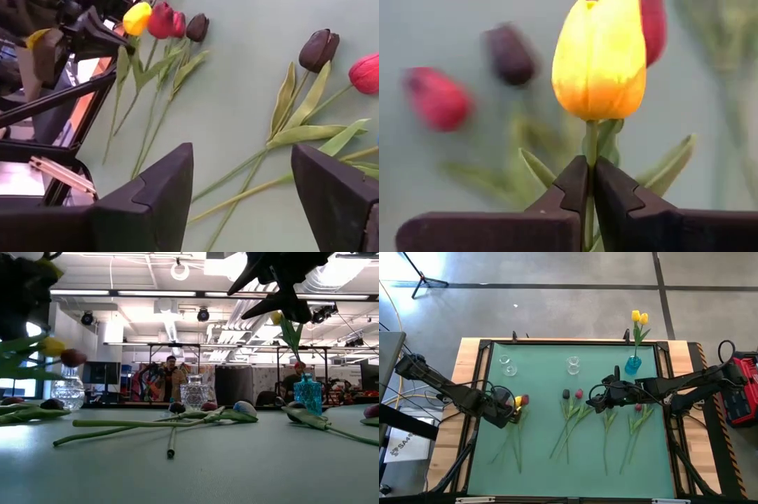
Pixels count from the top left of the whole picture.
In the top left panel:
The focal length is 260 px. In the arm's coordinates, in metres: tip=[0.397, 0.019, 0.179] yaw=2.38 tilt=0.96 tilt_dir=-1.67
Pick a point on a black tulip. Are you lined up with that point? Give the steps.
Black tulip: at (319, 48)
Spot straight below the gripper: (365, 178)
Offset right in the picture ≈ -0.015 m
Offset up in the picture ≈ 0.130 m
Picture right, in the arm's axes = (cos(yaw), sin(yaw)) = (cos(2.38), sin(2.38)) = (-0.724, 0.690)
Picture up, in the arm's axes = (-sin(yaw), cos(yaw)) = (-0.690, -0.724)
Move = offset right * picture right + offset up * picture up = -0.015 * (-0.724, 0.690) + 0.130 * (-0.690, -0.724) = (-0.079, -0.104) m
Target = tip + move = (0.397, 0.019) + (-0.079, -0.104) = (0.318, -0.085) m
Distance to move = sqrt((-0.079)^2 + (-0.104)^2) = 0.131 m
Lined up (within 0.02 m)? 0.131 >= 0.02, so no
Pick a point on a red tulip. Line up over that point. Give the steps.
Red tulip: at (374, 70)
Spot straight below the gripper: (365, 178)
Offset right in the picture ≈ 0.030 m
Offset up in the picture ≈ 0.091 m
Picture right, in the arm's axes = (cos(yaw), sin(yaw)) = (cos(2.38), sin(2.38)) = (-0.724, 0.690)
Picture up, in the arm's axes = (-sin(yaw), cos(yaw)) = (-0.690, -0.724)
Move = offset right * picture right + offset up * picture up = 0.030 * (-0.724, 0.690) + 0.091 * (-0.690, -0.724) = (-0.085, -0.045) m
Target = tip + move = (0.397, 0.019) + (-0.085, -0.045) = (0.312, -0.026) m
Distance to move = sqrt((-0.085)^2 + (-0.045)^2) = 0.096 m
Lined up before moving (within 0.02 m)? 0.096 >= 0.02, so no
